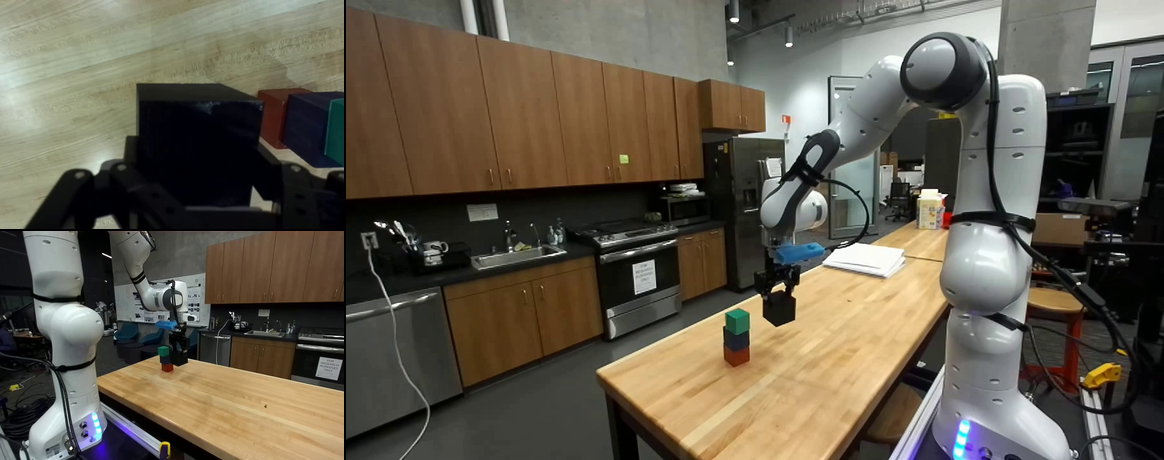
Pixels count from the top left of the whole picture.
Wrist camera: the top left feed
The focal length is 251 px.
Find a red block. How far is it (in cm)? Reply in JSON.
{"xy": [270, 117], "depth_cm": 25.6}
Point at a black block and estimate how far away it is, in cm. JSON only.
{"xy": [200, 125], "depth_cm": 13.5}
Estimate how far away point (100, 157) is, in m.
0.309
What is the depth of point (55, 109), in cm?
28.7
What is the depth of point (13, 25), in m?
0.254
